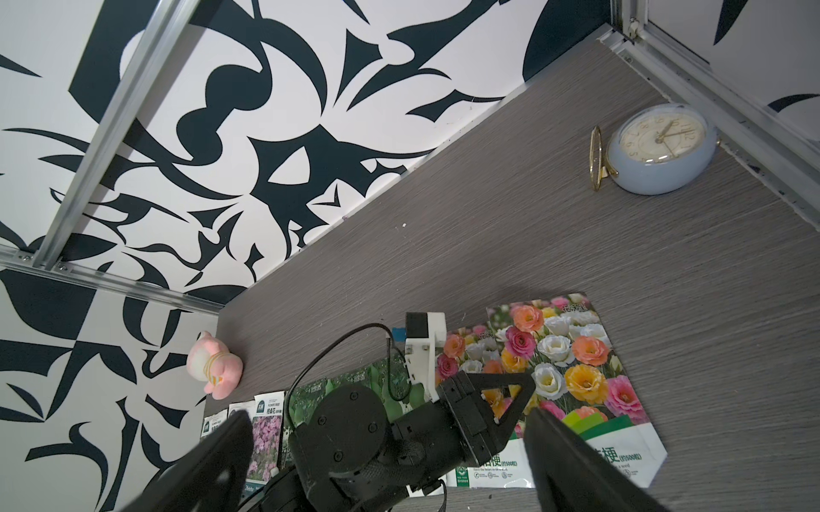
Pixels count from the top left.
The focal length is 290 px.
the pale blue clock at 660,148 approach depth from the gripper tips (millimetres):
254
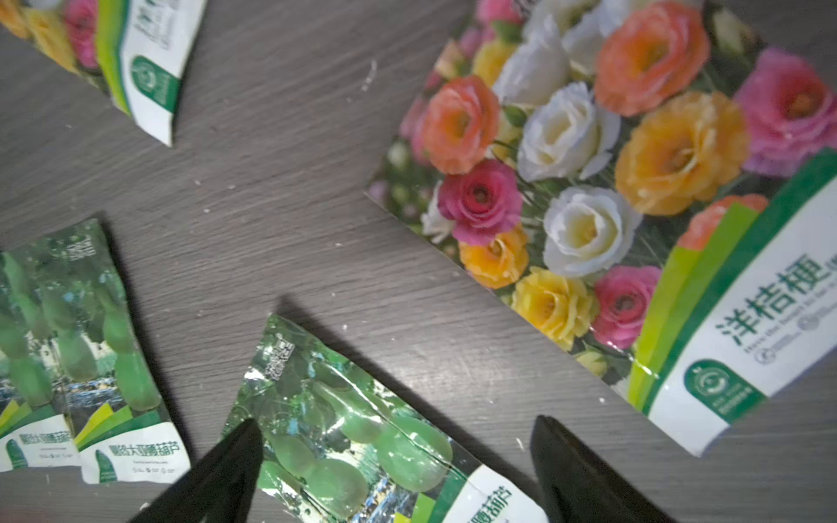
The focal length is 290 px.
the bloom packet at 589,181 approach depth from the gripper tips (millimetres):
50
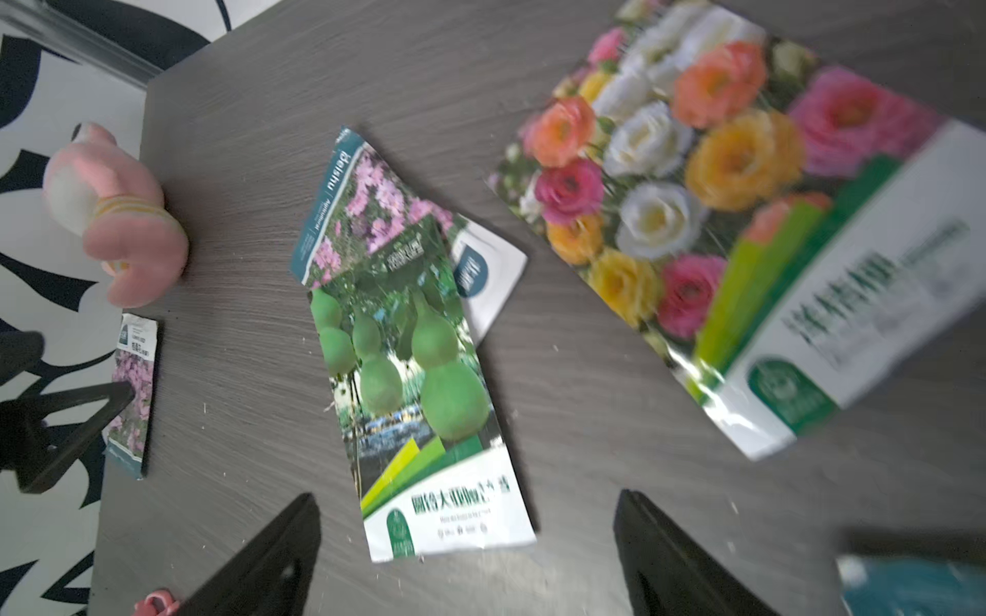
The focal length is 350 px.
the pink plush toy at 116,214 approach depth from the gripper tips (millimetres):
257
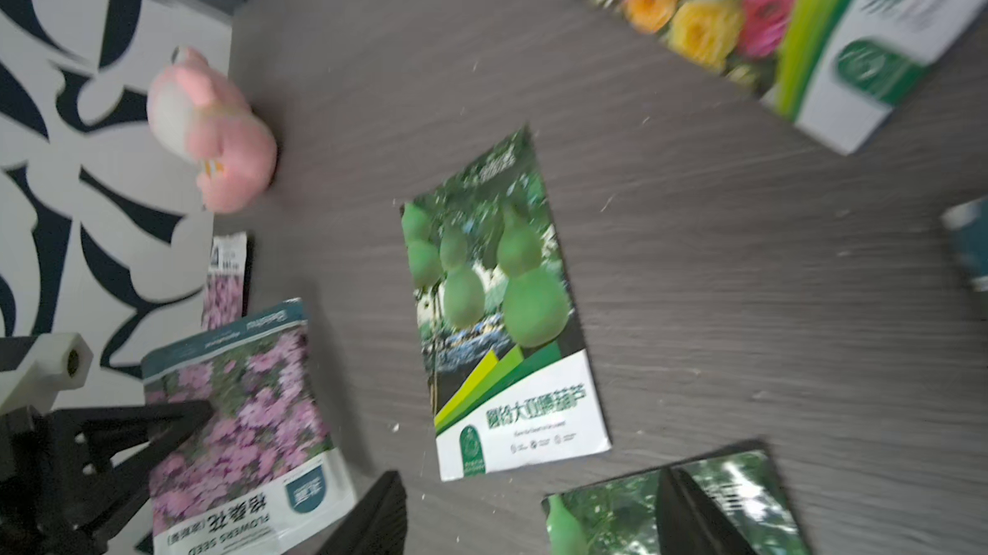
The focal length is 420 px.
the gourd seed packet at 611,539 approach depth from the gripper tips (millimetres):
56
